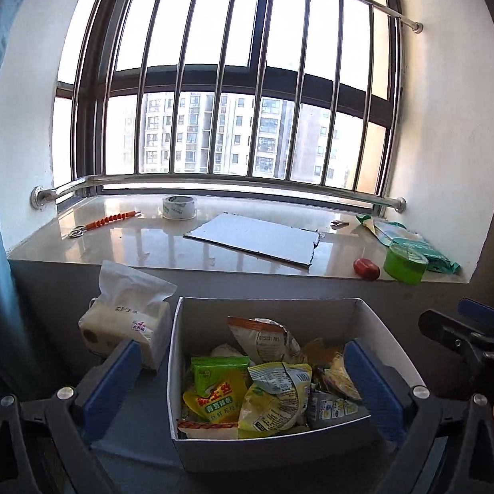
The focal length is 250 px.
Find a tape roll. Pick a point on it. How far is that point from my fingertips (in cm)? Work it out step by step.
Where the fingertips would meet: at (244, 333), depth ≈ 13.1 cm
Tape roll: at (178, 208), depth ≈ 61.2 cm
Ahead = object depth - fingertip depth = 61.2 - 13.1 = 48.1 cm
Right of the fingertips ≈ -17.1 cm
Down from the fingertips ≈ -19.4 cm
Total distance = sqrt(ahead^2 + right^2 + down^2) = sqrt(48.1^2 + (-17.1)^2 + (-19.4)^2) = 54.6 cm
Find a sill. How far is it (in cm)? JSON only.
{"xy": [153, 248], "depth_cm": 46.4}
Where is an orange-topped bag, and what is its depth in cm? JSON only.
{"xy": [264, 340], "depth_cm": 27.2}
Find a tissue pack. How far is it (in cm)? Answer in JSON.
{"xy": [129, 315], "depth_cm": 33.5}
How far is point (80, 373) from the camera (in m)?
0.53
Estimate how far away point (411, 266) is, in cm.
42.2
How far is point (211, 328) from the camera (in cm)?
35.5
